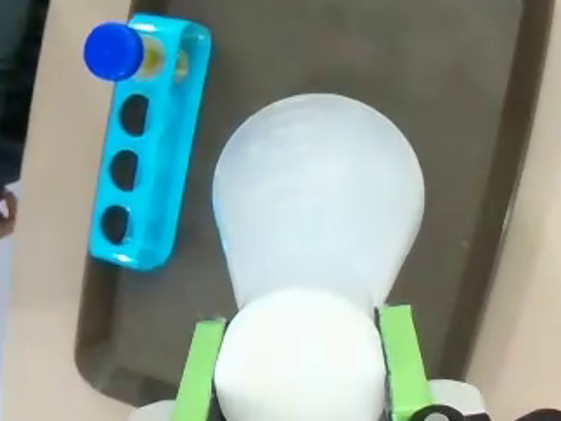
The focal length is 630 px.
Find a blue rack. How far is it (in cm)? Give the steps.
Location: (144, 161)
Opposite edges: (107, 263), (154, 14)
Span in the image = sqrt((154 - 107)^2 + (263 - 14)^2) = 253 px
Actual span: about 17.3 cm
Distance from the camera = focal length * actual span / span in the image = 630 * 17.3 / 253 = 43.1 cm
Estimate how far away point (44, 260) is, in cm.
51.1
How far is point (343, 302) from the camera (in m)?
0.127
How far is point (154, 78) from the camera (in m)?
0.403
